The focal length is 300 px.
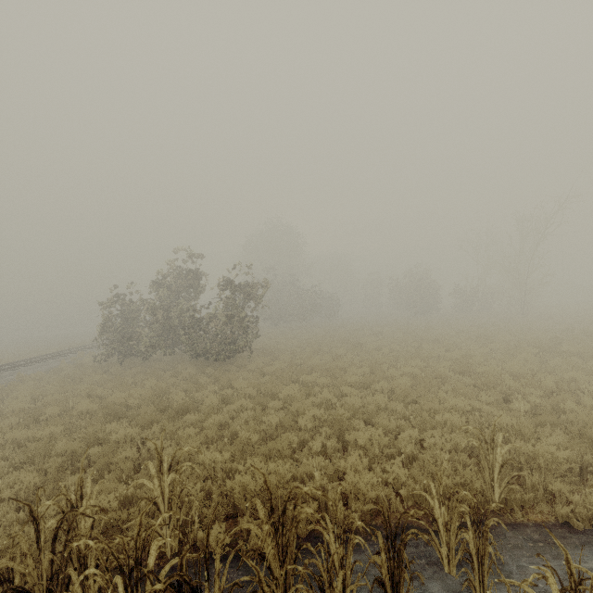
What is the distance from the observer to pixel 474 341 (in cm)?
1859

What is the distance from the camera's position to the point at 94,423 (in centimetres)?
863

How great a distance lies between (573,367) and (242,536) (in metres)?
12.8

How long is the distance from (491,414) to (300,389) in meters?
5.57

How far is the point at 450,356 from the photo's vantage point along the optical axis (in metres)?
13.9

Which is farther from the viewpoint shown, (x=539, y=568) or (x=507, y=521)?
(x=507, y=521)

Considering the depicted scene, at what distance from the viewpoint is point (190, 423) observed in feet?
28.6

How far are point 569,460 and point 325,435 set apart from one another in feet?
15.3

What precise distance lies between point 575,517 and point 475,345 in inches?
497

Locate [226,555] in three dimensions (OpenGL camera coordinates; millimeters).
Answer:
(-1023, -3787, -4336)

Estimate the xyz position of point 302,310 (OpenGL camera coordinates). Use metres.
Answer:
(0.70, -1.67, -34.50)

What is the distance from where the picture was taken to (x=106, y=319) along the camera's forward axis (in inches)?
705

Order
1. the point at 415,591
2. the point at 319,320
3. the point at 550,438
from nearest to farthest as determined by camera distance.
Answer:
the point at 415,591 < the point at 550,438 < the point at 319,320

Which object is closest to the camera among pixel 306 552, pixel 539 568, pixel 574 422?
pixel 539 568

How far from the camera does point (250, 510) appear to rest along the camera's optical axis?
16.0 ft

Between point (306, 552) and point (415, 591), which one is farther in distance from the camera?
point (306, 552)

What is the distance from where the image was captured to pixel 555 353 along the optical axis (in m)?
13.3

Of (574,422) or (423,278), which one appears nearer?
(574,422)

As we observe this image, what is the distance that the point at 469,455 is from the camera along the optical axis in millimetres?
6422

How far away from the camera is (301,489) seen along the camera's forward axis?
3.25 metres

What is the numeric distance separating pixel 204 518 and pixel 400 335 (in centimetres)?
1954
